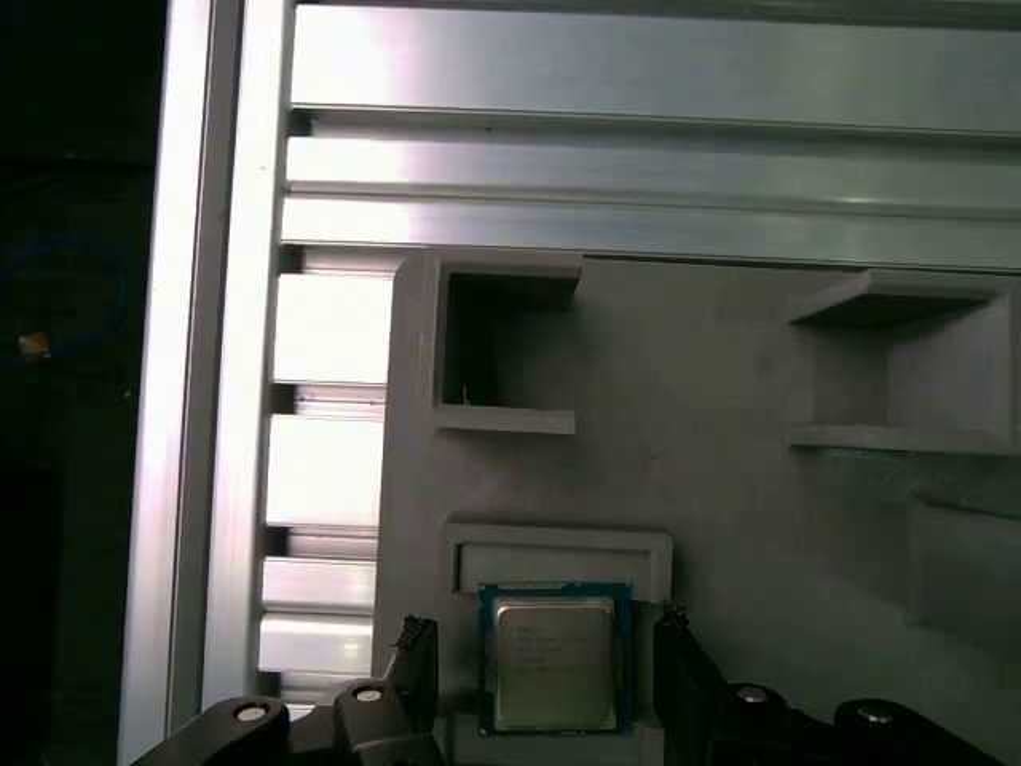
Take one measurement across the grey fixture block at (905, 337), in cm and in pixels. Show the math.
Actual size ≈ 3.9 cm
Edges: (902, 450), (908, 272)
Size in the image = √((908 − 902)² + (450 − 272)²) = 178 px
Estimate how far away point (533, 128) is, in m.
0.183
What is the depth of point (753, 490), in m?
0.168
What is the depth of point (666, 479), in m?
0.169
